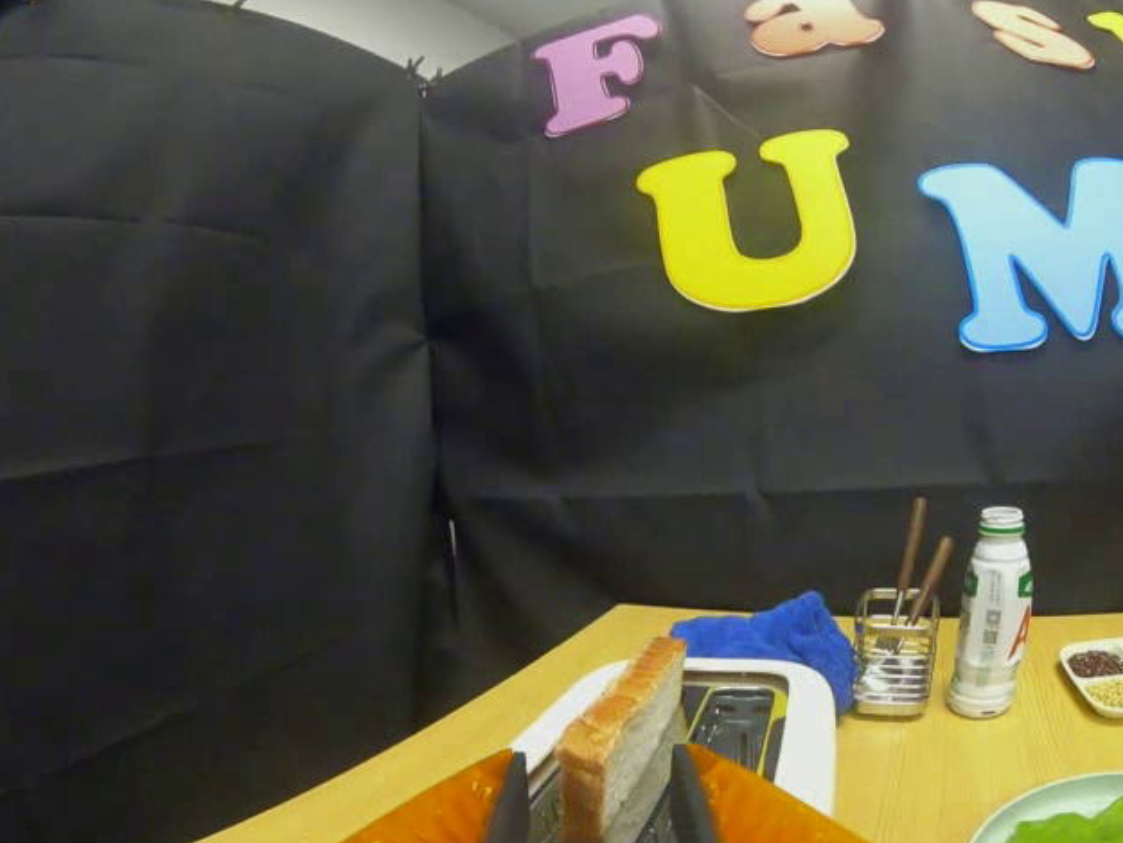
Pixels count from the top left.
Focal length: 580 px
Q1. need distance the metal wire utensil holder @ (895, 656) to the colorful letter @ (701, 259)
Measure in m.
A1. 0.607

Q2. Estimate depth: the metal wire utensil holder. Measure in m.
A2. 0.449

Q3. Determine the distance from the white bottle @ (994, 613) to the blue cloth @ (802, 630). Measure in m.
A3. 0.186

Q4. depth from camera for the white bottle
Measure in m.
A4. 0.378

